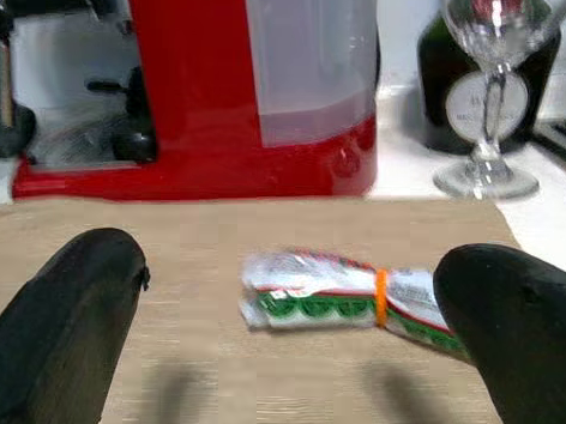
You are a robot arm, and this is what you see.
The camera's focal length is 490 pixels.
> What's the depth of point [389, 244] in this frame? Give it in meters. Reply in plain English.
The range from the camera to point [389, 244] is 0.254 meters.
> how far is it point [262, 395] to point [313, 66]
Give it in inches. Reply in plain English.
The distance from point [262, 395] to point [313, 66] is 7.4 inches.
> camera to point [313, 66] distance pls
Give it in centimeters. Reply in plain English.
Relative to the camera, point [313, 66] sits at a depth of 28.1 centimeters.
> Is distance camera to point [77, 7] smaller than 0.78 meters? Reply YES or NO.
YES
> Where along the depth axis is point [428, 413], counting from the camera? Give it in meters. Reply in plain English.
In this image, the depth of point [428, 413] is roughly 0.158 meters.
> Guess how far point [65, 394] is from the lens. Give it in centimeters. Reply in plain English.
Looking through the camera, point [65, 394] is about 6.4 centimeters away.
